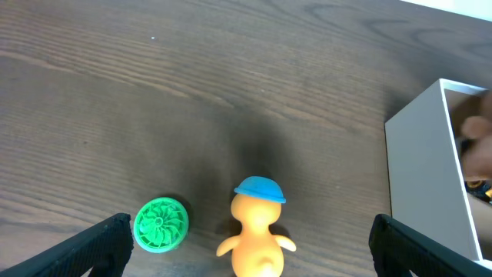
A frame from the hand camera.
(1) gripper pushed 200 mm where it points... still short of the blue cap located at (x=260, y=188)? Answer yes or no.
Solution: no
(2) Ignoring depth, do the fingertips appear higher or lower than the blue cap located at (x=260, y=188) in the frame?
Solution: lower
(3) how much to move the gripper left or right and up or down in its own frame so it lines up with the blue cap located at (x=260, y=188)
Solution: right: 1.3 cm, then down: 8.1 cm
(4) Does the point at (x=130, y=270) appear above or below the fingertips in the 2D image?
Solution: below
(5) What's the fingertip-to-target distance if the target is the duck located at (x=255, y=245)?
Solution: 14.8 cm
